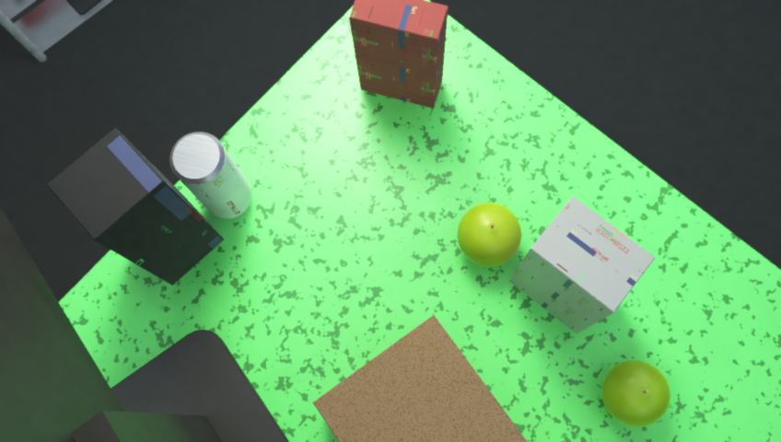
Q1. In this picture, how far from the camera is the point at column 394, row 358? I need it in cm. Roughly is fine.
A1. 71

Q2. What depth does the camera see the can at column 211, row 174 at? I need it in cm. Roughly is fine.
A2. 72

Q3. How distant is the can at column 211, row 174 from the box at column 134, row 209? I need it in cm. Roughly is fine.
A3. 10

Q4. Give me the depth of the box at column 134, row 209. I need it in cm. Roughly is fine.
A4. 64

Q5. i need the depth for the point at column 225, row 356
I need it in cm. Roughly is fine.
A5. 80

Q6. Tell me the distance from the viewpoint to the point at column 144, row 411. I need it in cm. Roughly is fine.
A6. 79

